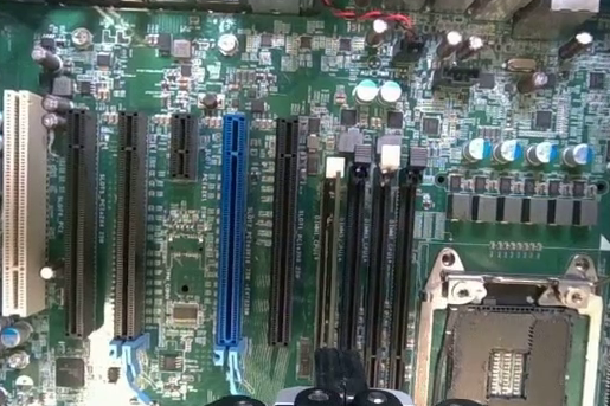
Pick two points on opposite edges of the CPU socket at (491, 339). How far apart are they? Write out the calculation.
Actual size ≈ 7.7 cm
Endpoints: (418, 333), (599, 349)
Size in pixels = √((599 − 418)² + (349 − 333)²) = 182 px
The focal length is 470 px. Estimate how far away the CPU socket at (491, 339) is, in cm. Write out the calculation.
Depth = focal length × actual size / size in pixels = 470 × 7.7 / 182 = 19.9 cm
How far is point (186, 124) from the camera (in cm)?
17.7
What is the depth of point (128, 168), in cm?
17.9
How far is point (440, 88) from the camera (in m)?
0.19
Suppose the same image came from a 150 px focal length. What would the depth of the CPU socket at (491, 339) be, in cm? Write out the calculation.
Depth = focal length × actual size / size in pixels = 150 × 7.7 / 182 = 6.3 cm
